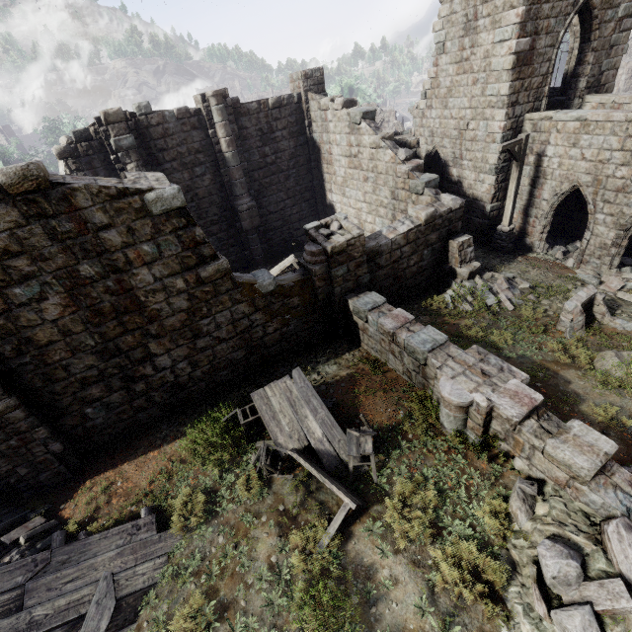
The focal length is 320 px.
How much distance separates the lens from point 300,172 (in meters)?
17.6

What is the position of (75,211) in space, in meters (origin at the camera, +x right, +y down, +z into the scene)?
(-4.66, -2.02, 6.12)

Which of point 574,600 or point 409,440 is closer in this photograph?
point 574,600

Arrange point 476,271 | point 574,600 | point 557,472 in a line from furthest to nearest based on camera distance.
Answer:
point 476,271, point 557,472, point 574,600

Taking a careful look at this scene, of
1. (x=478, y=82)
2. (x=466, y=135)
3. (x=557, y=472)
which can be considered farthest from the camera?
(x=466, y=135)

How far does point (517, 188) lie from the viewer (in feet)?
42.8

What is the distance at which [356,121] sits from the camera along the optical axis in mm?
13242

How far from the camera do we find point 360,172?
14.5 meters

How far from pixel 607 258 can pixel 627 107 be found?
6.13m

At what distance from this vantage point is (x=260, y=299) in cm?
906

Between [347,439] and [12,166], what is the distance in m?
8.01

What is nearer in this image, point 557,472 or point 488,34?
point 557,472

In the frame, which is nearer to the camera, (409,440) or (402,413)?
(409,440)

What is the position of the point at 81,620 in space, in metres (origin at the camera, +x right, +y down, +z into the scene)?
(-3.85, 5.00, 5.19)

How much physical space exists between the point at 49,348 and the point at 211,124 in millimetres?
11980

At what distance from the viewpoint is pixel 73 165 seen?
42.0ft

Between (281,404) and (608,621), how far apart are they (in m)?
6.25

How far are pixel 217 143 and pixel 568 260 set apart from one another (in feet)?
54.2

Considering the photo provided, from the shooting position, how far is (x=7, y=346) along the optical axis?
6.52 meters

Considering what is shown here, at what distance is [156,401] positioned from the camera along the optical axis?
29.0ft

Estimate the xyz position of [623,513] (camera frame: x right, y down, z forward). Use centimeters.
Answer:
(464, 297, 477)

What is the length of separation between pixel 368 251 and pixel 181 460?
7.96 meters

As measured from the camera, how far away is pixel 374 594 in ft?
16.6
